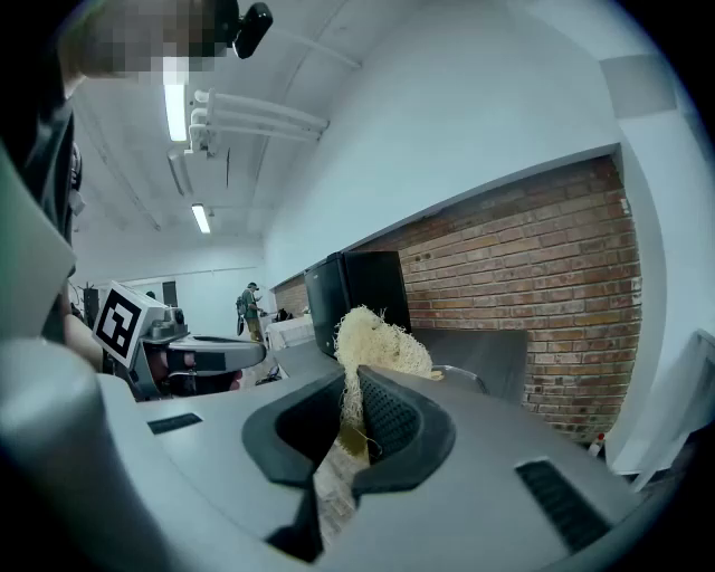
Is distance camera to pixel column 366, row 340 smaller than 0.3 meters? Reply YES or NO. YES
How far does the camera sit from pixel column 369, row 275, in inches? 28.9
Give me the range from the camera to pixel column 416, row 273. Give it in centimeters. 103.8
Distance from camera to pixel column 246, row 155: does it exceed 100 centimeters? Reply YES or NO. YES
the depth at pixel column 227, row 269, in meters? 3.505
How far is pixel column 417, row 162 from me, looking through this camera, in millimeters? 768
